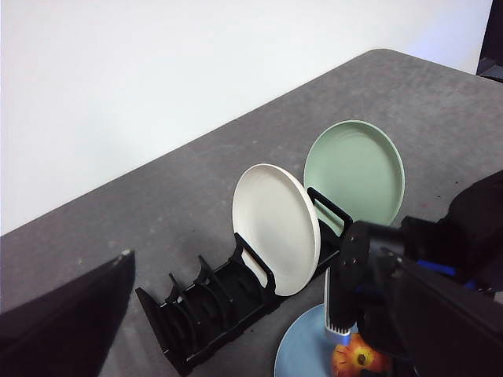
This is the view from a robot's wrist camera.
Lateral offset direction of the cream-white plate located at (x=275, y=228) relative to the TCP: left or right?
right
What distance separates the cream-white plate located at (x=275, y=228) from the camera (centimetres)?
56.4
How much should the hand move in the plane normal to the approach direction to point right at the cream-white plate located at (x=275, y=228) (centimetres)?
2.9 right, 18.4 down
